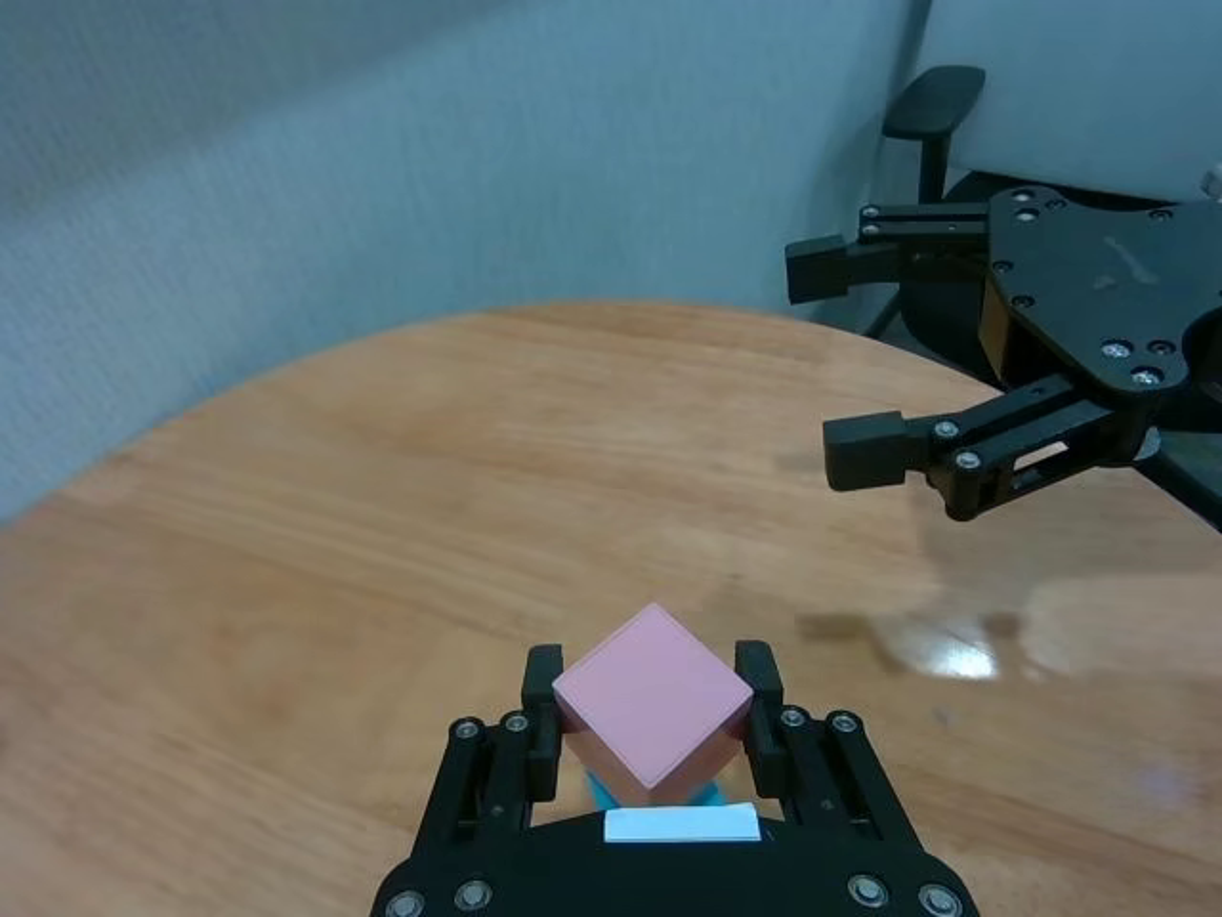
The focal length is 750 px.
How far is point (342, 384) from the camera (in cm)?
41.6
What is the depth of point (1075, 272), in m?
0.188
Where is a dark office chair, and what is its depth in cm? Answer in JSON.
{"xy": [936, 106], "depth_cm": 96.4}
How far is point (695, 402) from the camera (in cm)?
37.5
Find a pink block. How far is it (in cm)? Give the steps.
Position in the image: (650, 698)
Edges: (591, 652), (715, 776)
Span in pixels = √((715 − 591)² + (776 − 652)²) = 175 px
Physical span ≈ 3.7 cm
Distance from the camera = focal length × physical span / span in pixels = 750 × 3.7 / 175 = 15.9 cm
